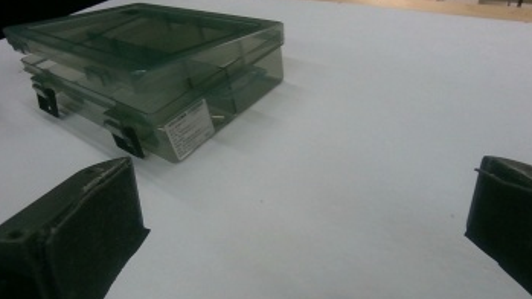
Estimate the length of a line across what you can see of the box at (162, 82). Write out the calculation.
True span ≈ 20.6 cm
Edges: (23, 64), (260, 96)
Apparent span = √((260 − 23)² + (96 − 64)²) = 239 px
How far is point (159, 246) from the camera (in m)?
0.17
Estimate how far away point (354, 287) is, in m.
0.14
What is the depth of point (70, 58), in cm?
23.2
